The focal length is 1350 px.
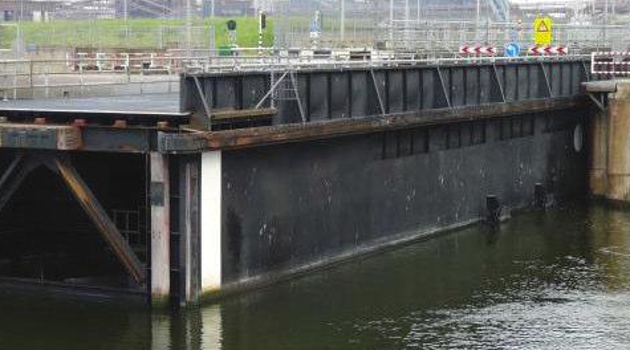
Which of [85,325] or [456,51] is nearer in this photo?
[85,325]

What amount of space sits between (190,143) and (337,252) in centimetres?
737

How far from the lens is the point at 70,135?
27.4m

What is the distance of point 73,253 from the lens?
3368 cm

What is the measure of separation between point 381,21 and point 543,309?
3838 cm

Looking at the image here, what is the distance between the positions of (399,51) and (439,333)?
67.3 ft

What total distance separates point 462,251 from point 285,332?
35.6ft

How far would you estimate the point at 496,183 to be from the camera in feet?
139

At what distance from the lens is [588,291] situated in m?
32.0

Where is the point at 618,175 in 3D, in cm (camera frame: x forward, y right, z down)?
(4670, 1038, 1)

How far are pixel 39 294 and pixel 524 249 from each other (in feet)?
46.1

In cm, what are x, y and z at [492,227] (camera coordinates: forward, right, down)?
(4092, 533, 157)

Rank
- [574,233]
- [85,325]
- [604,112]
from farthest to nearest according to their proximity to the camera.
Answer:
[604,112] → [574,233] → [85,325]

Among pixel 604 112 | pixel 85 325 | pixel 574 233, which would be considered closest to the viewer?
pixel 85 325

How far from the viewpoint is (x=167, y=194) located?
27383mm

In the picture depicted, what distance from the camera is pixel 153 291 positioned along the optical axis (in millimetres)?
27827

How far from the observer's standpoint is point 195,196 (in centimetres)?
2745

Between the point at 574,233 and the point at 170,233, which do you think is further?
the point at 574,233

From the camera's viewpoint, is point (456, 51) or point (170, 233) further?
point (456, 51)

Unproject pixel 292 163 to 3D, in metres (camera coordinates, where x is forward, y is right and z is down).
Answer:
(30.89, -0.52, -0.26)

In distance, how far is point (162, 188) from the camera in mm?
27329

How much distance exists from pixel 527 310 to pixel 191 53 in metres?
10.2

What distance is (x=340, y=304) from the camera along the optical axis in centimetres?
2917
